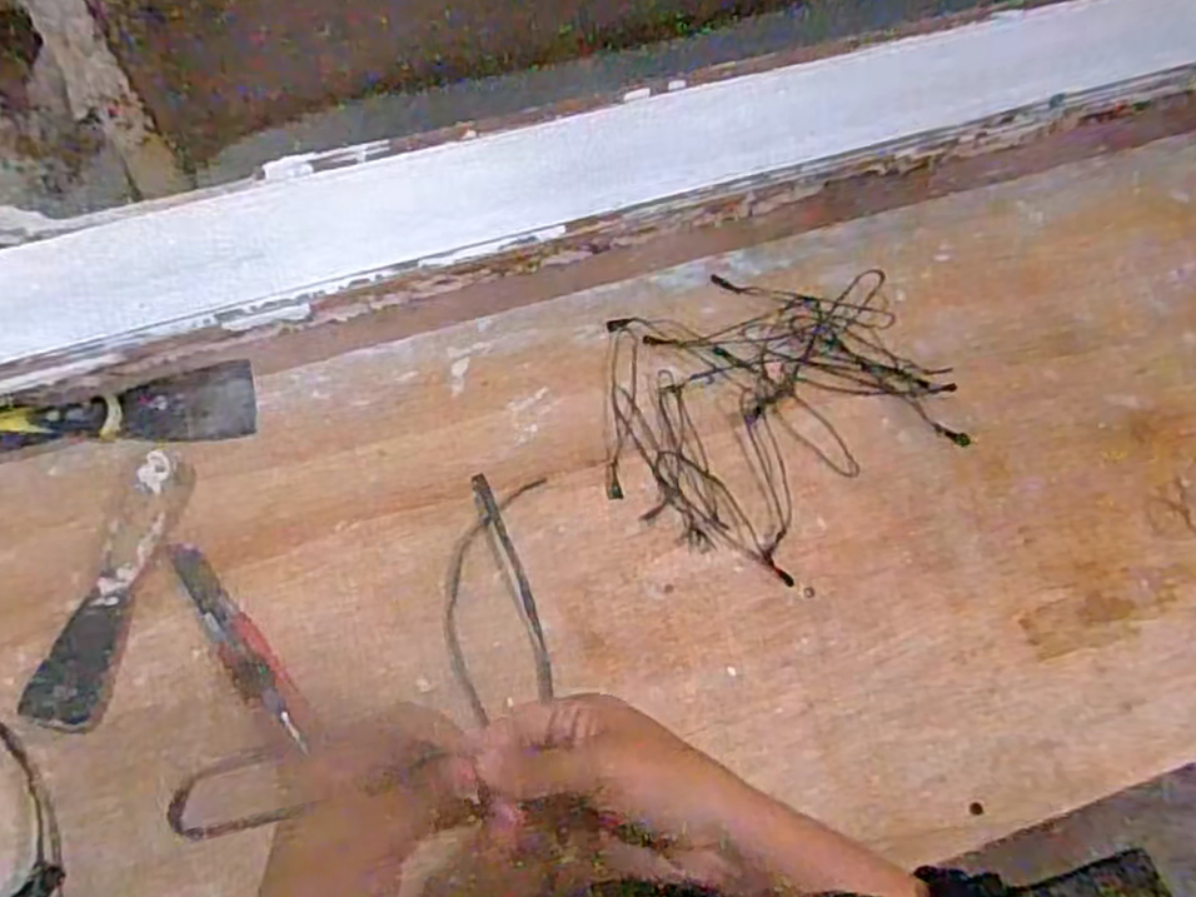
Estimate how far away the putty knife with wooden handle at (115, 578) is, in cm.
56.6
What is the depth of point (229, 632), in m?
0.56
